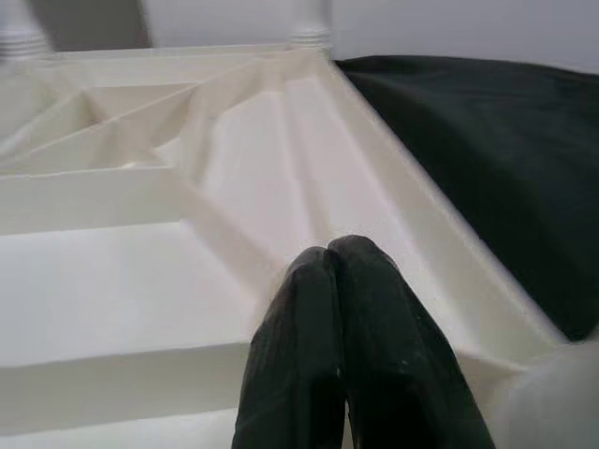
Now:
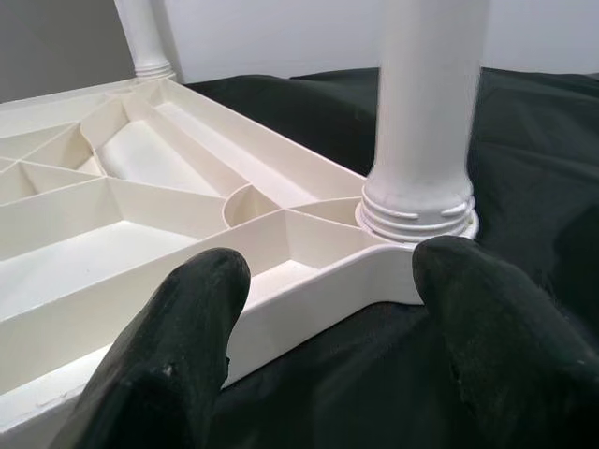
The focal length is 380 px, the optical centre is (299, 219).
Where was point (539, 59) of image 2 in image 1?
out of view
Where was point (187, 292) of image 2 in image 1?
on the gripper
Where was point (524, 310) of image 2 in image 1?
on the gripper
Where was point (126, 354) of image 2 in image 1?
on the gripper
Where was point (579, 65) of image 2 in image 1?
out of view
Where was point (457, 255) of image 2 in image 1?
on the gripper
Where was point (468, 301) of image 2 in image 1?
on the gripper
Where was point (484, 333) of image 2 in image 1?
on the gripper
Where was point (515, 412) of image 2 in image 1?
on the gripper
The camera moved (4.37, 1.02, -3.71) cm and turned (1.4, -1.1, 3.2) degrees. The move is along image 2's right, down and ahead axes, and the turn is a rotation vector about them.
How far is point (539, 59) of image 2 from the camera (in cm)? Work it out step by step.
Same point in image 1: out of view, so can't triangulate
Estimated depth ≈ 43.6 cm
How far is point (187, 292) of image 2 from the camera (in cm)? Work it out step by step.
Same point in image 1: it moves with the camera, so can't triangulate
Estimated depth ≈ 7.2 cm
